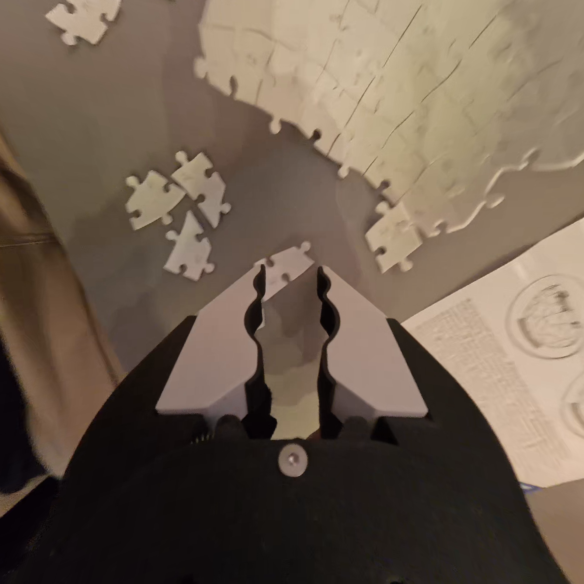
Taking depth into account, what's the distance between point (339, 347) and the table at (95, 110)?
20.0 centimetres
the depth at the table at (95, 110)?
15.0 centimetres
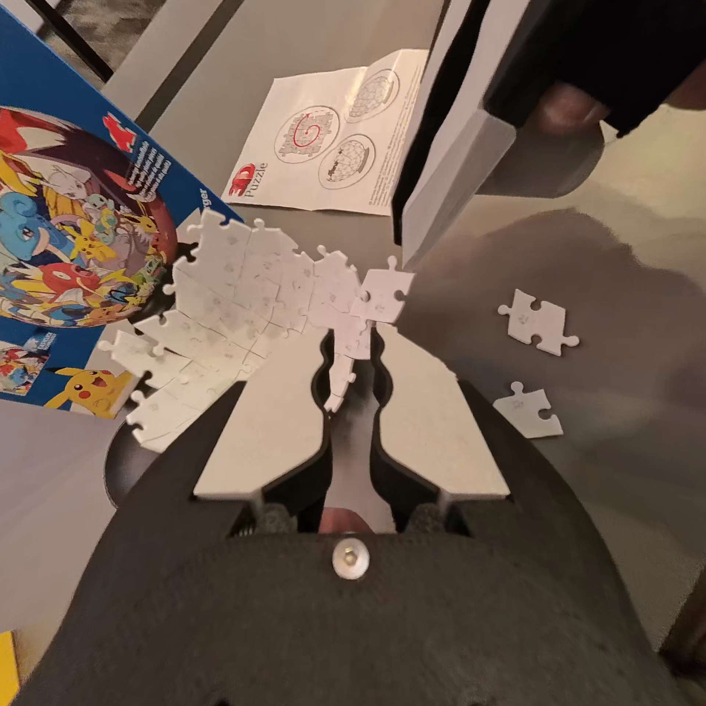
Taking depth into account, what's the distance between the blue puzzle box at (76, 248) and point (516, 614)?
26.3 centimetres
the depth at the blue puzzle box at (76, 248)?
18.5 centimetres
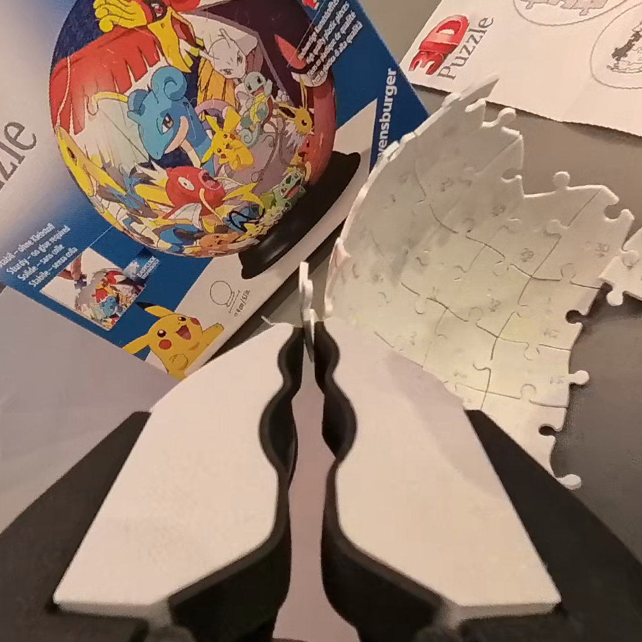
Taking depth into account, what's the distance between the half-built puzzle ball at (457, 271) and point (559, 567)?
15.3 centimetres
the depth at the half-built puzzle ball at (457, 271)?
20.7 centimetres
